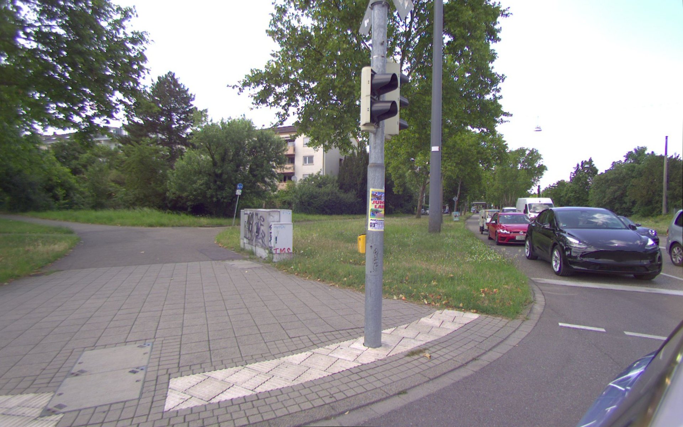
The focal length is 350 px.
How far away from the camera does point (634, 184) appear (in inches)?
2116

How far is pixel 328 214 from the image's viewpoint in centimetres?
4326

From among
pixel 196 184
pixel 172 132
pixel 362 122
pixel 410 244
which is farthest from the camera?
pixel 172 132

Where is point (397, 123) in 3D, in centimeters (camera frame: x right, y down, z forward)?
(70, -96, 411)

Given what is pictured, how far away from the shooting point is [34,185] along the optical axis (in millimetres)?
34449

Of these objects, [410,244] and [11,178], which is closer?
[410,244]

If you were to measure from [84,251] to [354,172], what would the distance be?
41452 mm

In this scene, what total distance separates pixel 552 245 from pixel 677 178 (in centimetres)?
5586

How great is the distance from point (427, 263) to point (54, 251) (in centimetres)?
1113

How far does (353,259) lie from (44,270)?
760 centimetres

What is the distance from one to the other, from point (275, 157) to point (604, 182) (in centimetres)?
6105

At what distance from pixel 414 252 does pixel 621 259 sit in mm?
5084

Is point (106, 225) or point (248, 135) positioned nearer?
point (106, 225)

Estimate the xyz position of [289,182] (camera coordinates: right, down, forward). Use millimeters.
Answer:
(-7323, -4013, 53803)

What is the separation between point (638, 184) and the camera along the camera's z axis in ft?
166

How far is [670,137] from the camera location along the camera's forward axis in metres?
46.8

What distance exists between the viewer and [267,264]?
9.32m

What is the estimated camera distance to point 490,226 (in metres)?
18.8

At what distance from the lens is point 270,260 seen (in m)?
9.81

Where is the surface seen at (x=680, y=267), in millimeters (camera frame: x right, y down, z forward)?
(8968, 1458, 9216)

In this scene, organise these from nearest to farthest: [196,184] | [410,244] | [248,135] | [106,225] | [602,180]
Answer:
[410,244]
[106,225]
[196,184]
[248,135]
[602,180]

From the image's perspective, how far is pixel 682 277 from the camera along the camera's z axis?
26.0ft

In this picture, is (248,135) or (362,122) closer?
(362,122)
